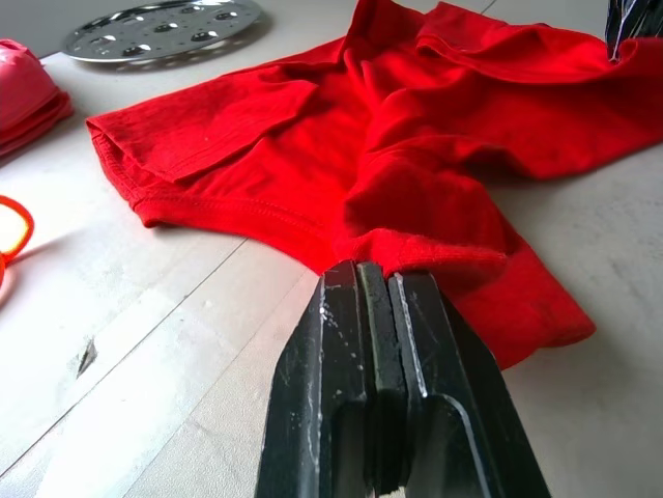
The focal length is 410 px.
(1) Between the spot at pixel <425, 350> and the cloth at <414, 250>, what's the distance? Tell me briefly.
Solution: That's roughly 2.8 centimeters.
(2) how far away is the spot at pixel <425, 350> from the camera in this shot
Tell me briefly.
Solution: Depth: 6.1 centimeters.
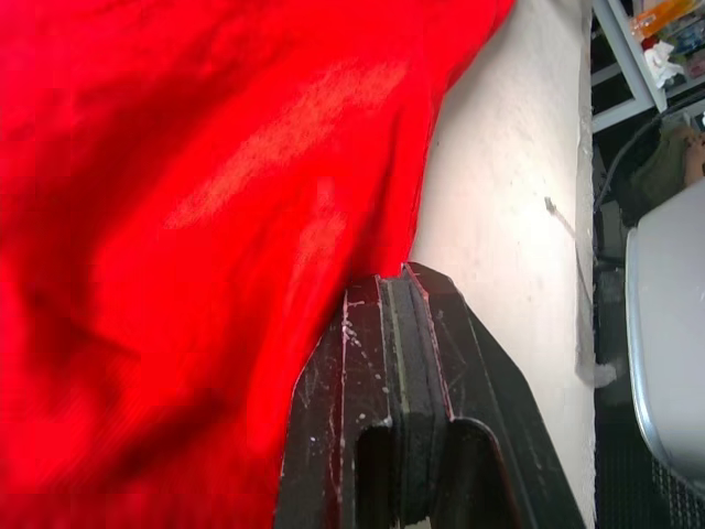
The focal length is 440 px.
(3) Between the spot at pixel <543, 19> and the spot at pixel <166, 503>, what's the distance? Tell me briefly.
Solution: That's roughly 36.7 centimeters.
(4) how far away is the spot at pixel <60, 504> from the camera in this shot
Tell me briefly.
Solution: Depth: 5.8 centimeters.
